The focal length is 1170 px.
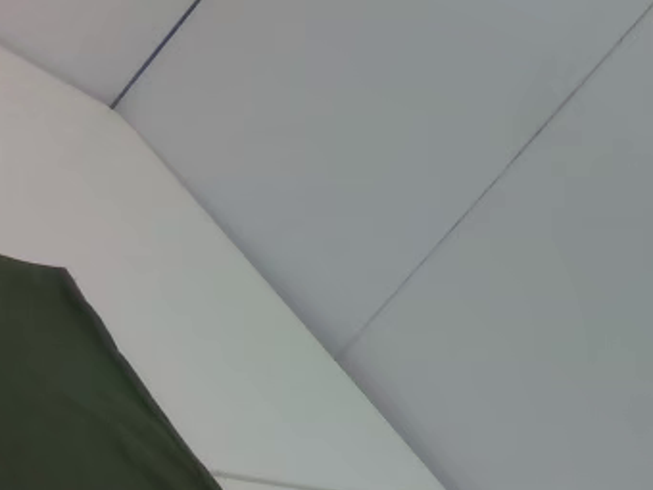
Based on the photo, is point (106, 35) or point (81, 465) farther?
point (106, 35)

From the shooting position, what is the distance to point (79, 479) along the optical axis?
547mm

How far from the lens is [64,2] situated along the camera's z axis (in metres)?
1.144

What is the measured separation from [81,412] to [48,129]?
0.455 m

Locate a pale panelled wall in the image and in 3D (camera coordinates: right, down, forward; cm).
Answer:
[582,156], at (21.9, -7.6, 99.6)

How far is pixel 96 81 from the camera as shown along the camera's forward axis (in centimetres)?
122.5

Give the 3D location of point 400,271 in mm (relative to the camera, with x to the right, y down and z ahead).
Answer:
(67, 24, 1062)

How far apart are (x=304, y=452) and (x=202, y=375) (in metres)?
0.088

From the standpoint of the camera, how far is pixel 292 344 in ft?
3.307

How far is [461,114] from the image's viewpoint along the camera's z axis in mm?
1064

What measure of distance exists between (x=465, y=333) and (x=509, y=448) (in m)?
0.110

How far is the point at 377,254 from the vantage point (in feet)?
3.540

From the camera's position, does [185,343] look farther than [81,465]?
Yes

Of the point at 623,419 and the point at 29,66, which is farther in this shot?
the point at 29,66

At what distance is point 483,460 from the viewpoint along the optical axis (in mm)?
979

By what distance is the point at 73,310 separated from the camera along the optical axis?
0.699m

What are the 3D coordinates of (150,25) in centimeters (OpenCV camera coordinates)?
(-17.5, -21.9, 122.1)

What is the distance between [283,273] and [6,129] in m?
0.306
